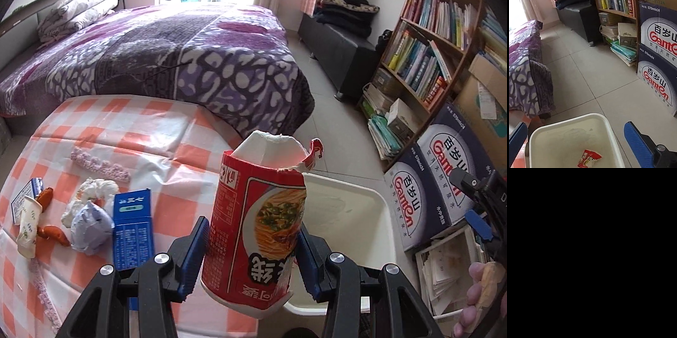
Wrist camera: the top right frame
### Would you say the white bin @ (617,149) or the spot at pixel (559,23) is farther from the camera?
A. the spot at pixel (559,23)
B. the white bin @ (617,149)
A

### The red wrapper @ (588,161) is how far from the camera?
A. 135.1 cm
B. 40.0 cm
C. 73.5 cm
B

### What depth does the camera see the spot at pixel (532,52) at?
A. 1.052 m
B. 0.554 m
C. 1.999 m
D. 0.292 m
B

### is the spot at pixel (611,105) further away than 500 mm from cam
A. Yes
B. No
A

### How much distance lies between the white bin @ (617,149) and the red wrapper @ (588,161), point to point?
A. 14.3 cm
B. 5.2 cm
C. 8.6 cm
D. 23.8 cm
D

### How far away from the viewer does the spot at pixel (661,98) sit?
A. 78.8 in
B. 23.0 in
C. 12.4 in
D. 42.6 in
B

